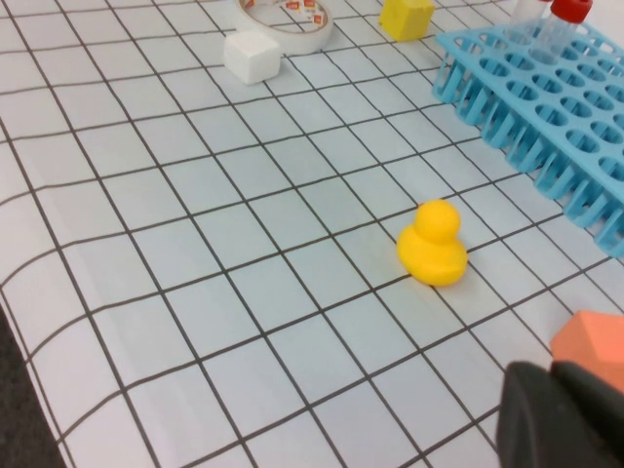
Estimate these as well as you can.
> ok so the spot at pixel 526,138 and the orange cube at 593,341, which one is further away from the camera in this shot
The spot at pixel 526,138 is deeper.
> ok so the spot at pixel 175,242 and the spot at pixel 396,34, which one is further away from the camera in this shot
The spot at pixel 396,34 is deeper.
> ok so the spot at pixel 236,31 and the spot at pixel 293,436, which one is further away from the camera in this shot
The spot at pixel 236,31 is deeper.
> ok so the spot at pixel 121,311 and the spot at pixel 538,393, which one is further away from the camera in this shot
The spot at pixel 121,311 is deeper.
